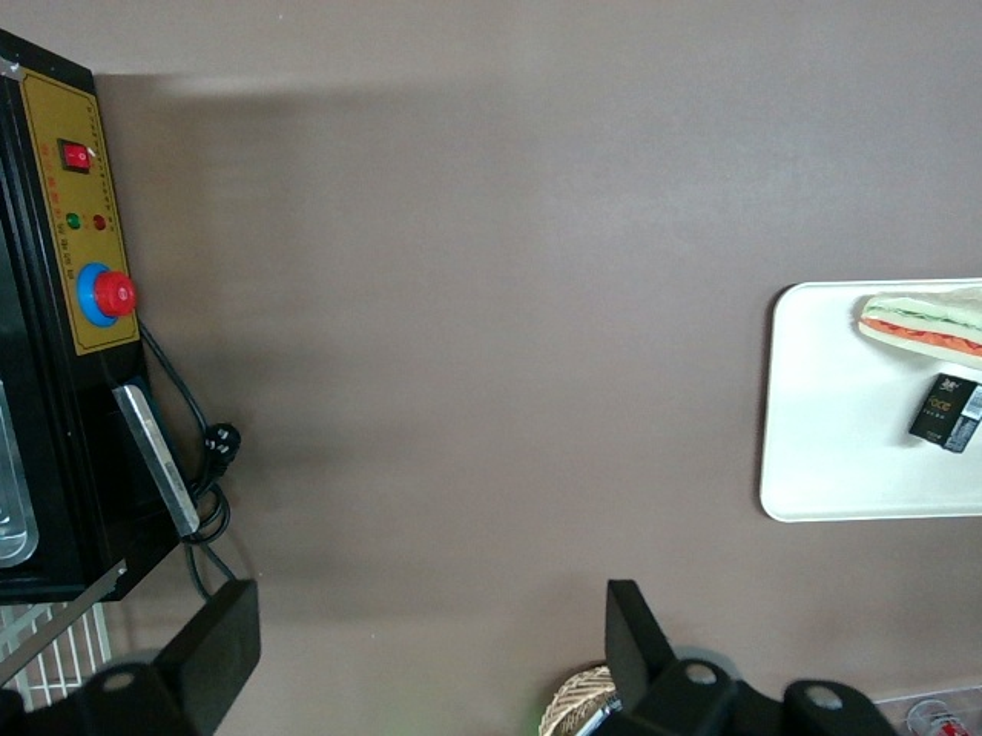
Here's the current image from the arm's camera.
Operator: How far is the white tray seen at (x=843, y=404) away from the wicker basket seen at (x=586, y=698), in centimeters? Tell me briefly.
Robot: Estimated: 41.9cm.
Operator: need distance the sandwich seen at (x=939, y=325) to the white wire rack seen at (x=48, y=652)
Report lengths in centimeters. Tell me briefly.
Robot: Approximately 95.2cm.
